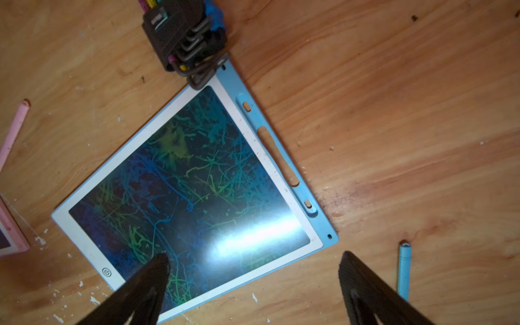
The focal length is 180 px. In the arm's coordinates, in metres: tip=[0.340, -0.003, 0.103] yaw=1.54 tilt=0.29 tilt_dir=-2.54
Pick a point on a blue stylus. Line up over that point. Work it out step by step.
Blue stylus: at (404, 270)
Going straight down, the gripper lands at: (271, 196)
Error right in the image ≈ 0.125 m
Error up in the image ≈ -0.060 m
Image right, in the arm's axes = (cos(yaw), sin(yaw)) = (cos(1.54), sin(1.54)) = (0.031, 1.000)
Image up, in the arm's axes = (-sin(yaw), cos(yaw)) = (-1.000, 0.031)
Move = error right × image right + error up × image up = 0.125 × (0.031, 1.000) + (-0.060) × (-1.000, 0.031) = (0.064, 0.123) m
Target = tip + move = (0.340, -0.003) + (0.064, 0.123) = (0.404, 0.120) m
Distance to move = √(0.064² + 0.123²) = 0.139 m
Lined up to begin with (within 0.02 m)? 0.139 ≥ 0.02, so no
